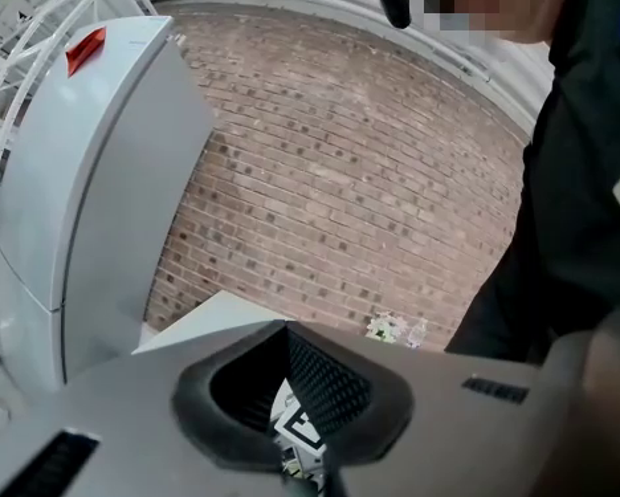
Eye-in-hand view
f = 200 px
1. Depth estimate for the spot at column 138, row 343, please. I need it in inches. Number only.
31.9
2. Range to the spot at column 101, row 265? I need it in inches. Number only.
17.1
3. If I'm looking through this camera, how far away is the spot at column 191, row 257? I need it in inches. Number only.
34.3
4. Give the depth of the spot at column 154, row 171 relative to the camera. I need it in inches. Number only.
20.9
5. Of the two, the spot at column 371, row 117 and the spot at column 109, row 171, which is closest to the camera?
spot at column 109, row 171
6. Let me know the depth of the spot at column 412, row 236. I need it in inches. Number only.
38.6
